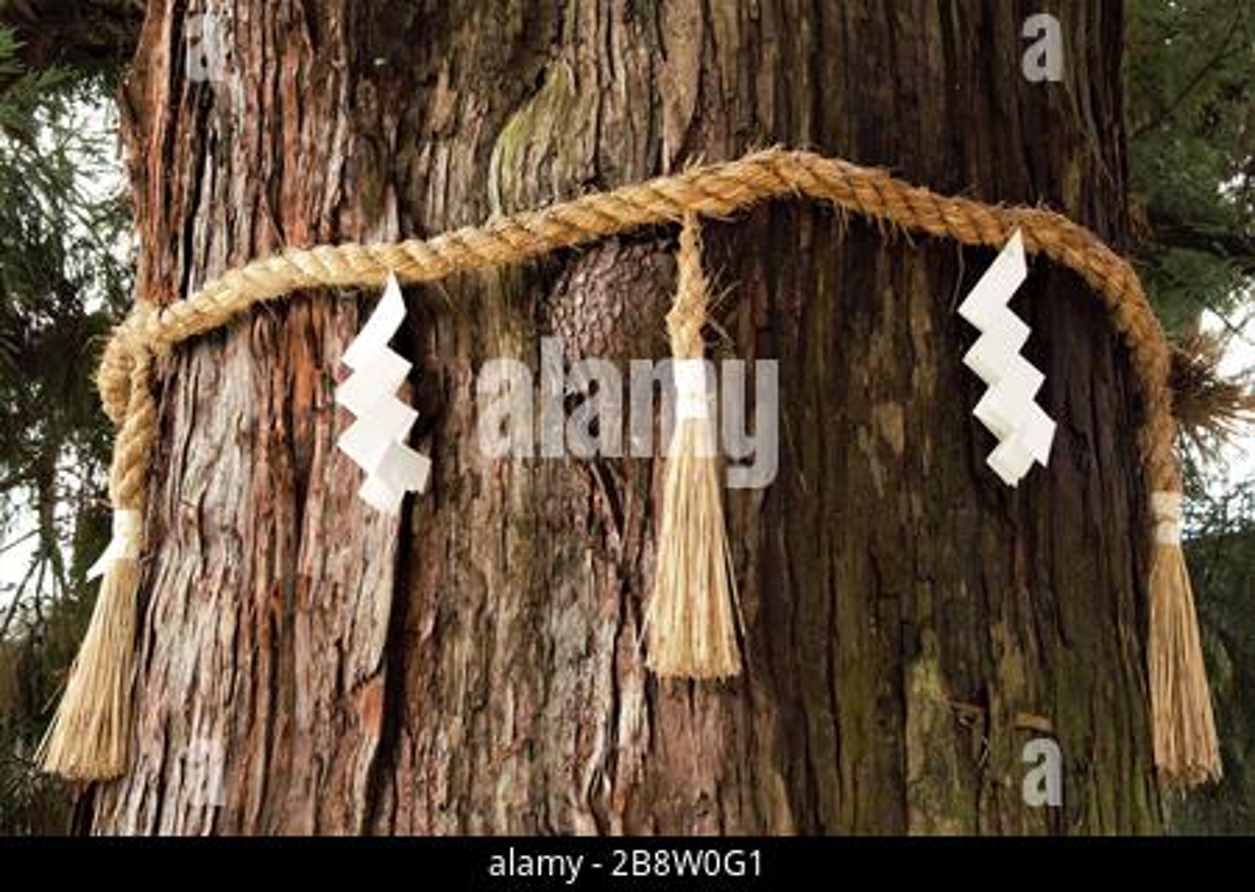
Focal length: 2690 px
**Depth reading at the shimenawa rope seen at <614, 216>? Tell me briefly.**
Roughly 3.23 metres from the viewpoint.

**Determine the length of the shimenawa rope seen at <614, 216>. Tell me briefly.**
around 1.34 metres

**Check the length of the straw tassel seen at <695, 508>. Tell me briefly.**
About 0.54 metres.

